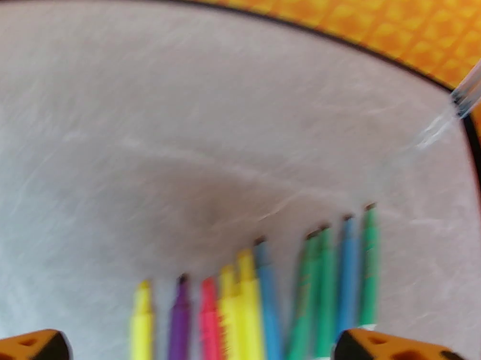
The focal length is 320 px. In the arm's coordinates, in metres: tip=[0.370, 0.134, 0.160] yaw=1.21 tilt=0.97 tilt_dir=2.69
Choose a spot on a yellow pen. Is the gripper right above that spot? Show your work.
Yellow pen: pixel (141, 325)
Going straight down, the gripper lands at: (173, 343)
Offset right in the picture ≈ -0.024 m
Offset up in the picture ≈ 0.013 m
Picture right, in the arm's axes = (cos(yaw), sin(yaw)) = (cos(1.21), sin(1.21)) = (0.353, 0.936)
Picture up, in the arm's axes = (-sin(yaw), cos(yaw)) = (-0.936, 0.353)
Move = offset right · picture right + offset up · picture up = -0.024 · (0.353, 0.936) + 0.013 · (-0.936, 0.353) = (-0.021, -0.018) m
Goal = tip + move = (0.370, 0.134) + (-0.021, -0.018) = (0.349, 0.116) m
Distance to move = √((-0.021)² + (-0.018)²) = 0.028 m
Lined up (within 0.02 m)? 0.028 ≥ 0.02, so no
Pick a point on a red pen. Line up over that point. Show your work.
Red pen: pixel (209, 318)
Going straight down, the gripper lands at: (173, 343)
Offset right in the picture ≈ 0.026 m
Offset up in the picture ≈ 0.018 m
Picture right, in the arm's axes = (cos(yaw), sin(yaw)) = (cos(1.21), sin(1.21)) = (0.353, 0.936)
Picture up, in the arm's axes = (-sin(yaw), cos(yaw)) = (-0.936, 0.353)
Move = offset right · picture right + offset up · picture up = 0.026 · (0.353, 0.936) + 0.018 · (-0.936, 0.353) = (-0.008, 0.031) m
Goal = tip + move = (0.370, 0.134) + (-0.008, 0.031) = (0.362, 0.165) m
Distance to move = √((-0.008)² + 0.031²) = 0.032 m
Already lined up (within 0.02 m)? 0.032 ≥ 0.02, so no
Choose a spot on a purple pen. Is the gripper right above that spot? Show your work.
Purple pen: pixel (179, 316)
Going straight down, the gripper lands at: (173, 343)
Offset right in the picture ≈ 0.005 m
Offset up in the picture ≈ 0.020 m
Picture right, in the arm's axes = (cos(yaw), sin(yaw)) = (cos(1.21), sin(1.21)) = (0.353, 0.936)
Picture up, in the arm's axes = (-sin(yaw), cos(yaw)) = (-0.936, 0.353)
Move = offset right · picture right + offset up · picture up = 0.005 · (0.353, 0.936) + 0.020 · (-0.936, 0.353) = (-0.017, 0.012) m
Goal = tip + move = (0.370, 0.134) + (-0.017, 0.012) = (0.353, 0.146) m
Distance to move = √((-0.017)² + 0.012²) = 0.021 m
Lined up (within 0.02 m)? 0.021 ≥ 0.02, so no
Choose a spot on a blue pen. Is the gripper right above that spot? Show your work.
Blue pen: pixel (273, 337)
Going straight down, the gripper lands at: (173, 343)
Offset right in the picture ≈ 0.074 m
Offset up in the picture ≈ 0.001 m
Picture right, in the arm's axes = (cos(yaw), sin(yaw)) = (cos(1.21), sin(1.21)) = (0.353, 0.936)
Picture up, in the arm's axes = (-sin(yaw), cos(yaw)) = (-0.936, 0.353)
Move = offset right · picture right + offset up · picture up = 0.074 · (0.353, 0.936) + 0.001 · (-0.936, 0.353) = (0.025, 0.070) m
Goal = tip + move = (0.370, 0.134) + (0.025, 0.070) = (0.395, 0.204) m
Distance to move = √(0.025² + 0.070²) = 0.074 m
Lined up (within 0.02 m)? 0.074 ≥ 0.02, so no
